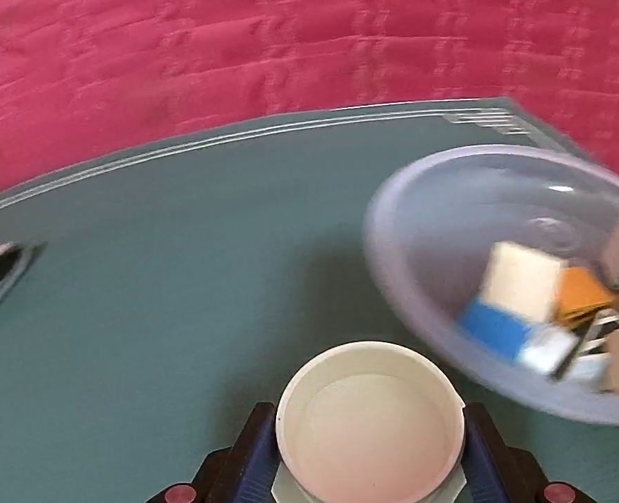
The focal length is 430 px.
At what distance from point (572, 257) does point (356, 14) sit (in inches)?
12.73

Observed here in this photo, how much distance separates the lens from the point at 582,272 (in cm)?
19.6

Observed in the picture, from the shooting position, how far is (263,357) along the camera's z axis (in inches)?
7.83

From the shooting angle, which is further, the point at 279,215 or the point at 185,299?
the point at 279,215

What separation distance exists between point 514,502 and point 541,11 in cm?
55.9

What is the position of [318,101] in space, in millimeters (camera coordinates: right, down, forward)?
(6, -162, 443)

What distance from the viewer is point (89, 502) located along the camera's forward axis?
0.468 ft

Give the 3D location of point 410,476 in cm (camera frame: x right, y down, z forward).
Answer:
(2.4, 5.5, 9.3)

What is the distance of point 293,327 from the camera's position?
21.3cm

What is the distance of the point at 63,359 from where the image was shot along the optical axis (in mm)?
204

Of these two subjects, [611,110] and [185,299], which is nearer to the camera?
[185,299]

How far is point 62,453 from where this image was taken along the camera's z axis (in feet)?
0.527

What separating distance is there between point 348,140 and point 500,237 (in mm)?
175

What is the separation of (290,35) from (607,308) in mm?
372

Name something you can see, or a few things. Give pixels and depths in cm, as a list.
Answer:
- small white round container [369,448]: 9.9 cm
- green mat [128,368]: 19.8 cm

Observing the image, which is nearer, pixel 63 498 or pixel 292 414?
pixel 292 414

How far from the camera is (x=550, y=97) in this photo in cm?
49.4

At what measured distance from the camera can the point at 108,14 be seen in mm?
332
